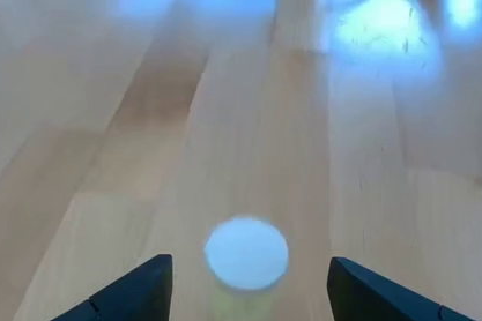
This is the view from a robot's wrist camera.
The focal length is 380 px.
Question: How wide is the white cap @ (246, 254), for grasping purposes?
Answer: About 27 mm.

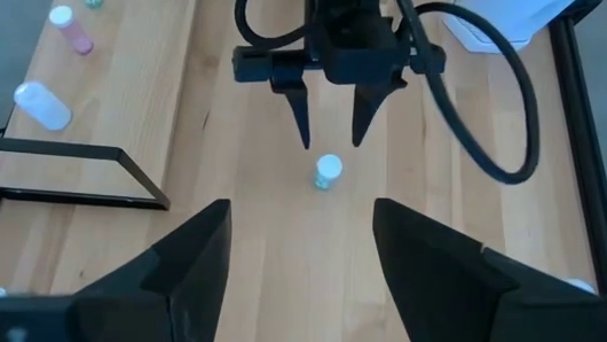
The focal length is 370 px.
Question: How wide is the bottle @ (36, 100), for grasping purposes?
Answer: About 32 mm.

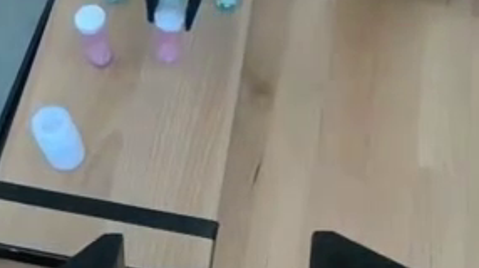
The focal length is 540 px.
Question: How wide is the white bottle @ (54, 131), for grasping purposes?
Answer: About 32 mm.

